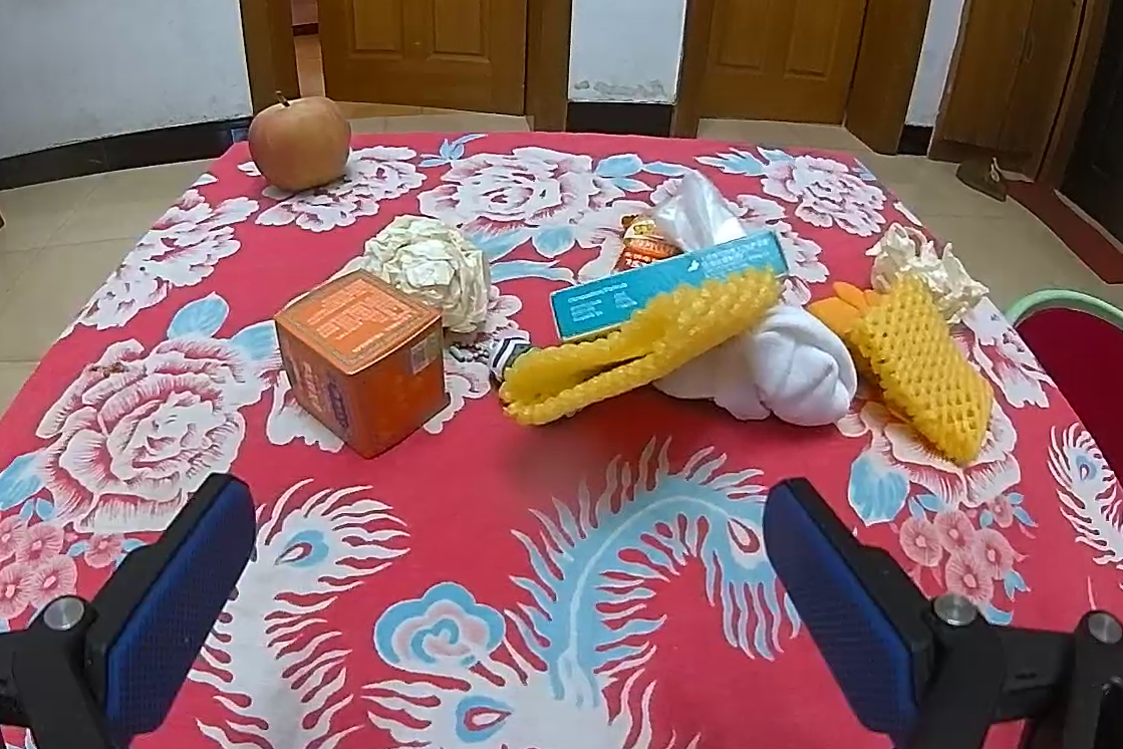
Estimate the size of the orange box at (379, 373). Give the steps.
Actual size ≈ 6.5 cm
Edges: (323, 285), (415, 429)
Size in the image = √((415 − 323)² + (429 − 285)²) = 171 px
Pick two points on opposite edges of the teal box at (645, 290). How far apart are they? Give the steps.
Actual size ≈ 8.8 cm
Edges: (553, 317), (780, 252)
Size in the image = √((780 − 553)² + (317 − 252)²) = 236 px
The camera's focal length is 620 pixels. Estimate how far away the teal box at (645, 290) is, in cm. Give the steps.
Distance from the camera = focal length × actual size / size in the image = 620 × 8.8 / 236 = 23.1 cm
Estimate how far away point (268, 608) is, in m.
0.167
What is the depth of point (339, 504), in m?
0.204
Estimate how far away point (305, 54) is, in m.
2.409
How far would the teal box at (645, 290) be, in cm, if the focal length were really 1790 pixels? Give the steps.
Distance from the camera = focal length × actual size / size in the image = 1790 × 8.8 / 236 = 66.7 cm
